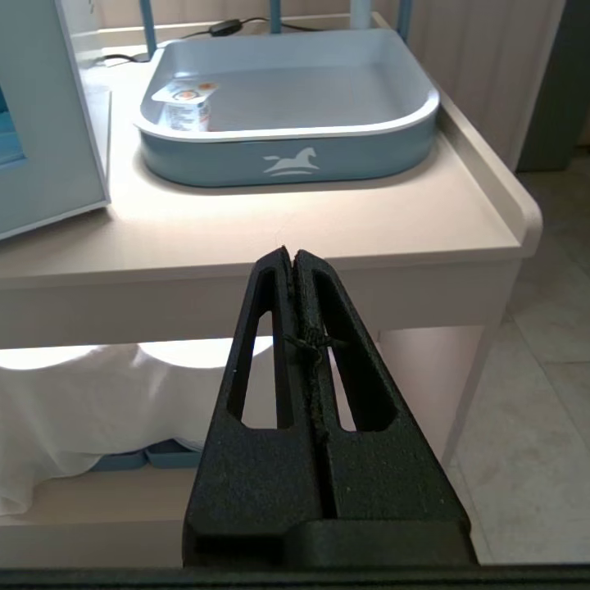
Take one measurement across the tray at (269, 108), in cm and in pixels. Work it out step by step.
Physical size ≈ 32.6 cm
Edges: (134, 117), (438, 99)
Size in the image = √((438 − 134)² + (117 − 99)²) = 305 px
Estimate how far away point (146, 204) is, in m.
0.54
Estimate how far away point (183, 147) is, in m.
0.54
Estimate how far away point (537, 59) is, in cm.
101.5
